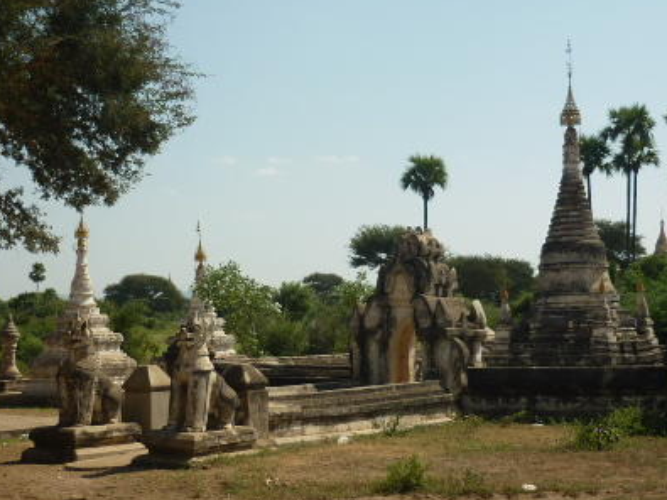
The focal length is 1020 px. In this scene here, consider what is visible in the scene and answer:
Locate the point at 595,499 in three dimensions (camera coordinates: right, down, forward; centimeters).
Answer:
(270, 256, 1065)

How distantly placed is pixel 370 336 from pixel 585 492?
11151 millimetres

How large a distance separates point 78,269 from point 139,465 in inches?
639

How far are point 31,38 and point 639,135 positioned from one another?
171 ft

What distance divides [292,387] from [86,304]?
11181 millimetres

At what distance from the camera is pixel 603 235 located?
75191mm

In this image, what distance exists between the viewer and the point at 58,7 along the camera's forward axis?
1242cm

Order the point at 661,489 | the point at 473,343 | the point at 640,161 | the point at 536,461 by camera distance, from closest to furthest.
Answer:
the point at 661,489
the point at 536,461
the point at 473,343
the point at 640,161

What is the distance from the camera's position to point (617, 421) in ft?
55.1

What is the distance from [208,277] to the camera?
4343 cm

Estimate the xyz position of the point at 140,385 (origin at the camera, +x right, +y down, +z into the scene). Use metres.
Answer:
(-3.04, 2.14, 16.20)

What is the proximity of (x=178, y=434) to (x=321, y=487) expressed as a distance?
2684 mm

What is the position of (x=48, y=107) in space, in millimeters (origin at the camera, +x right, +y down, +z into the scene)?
(-3593, -1796, 12740)

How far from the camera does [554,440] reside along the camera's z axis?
1612cm

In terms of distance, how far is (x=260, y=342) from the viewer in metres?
40.4

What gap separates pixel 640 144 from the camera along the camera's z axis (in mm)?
59022

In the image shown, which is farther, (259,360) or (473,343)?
(259,360)

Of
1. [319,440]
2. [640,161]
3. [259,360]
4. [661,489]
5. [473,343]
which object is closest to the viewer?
[661,489]

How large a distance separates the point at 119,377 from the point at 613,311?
1457cm

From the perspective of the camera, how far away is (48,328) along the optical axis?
162ft

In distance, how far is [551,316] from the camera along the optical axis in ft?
102

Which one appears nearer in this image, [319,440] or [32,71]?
[32,71]

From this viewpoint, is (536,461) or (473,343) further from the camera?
(473,343)
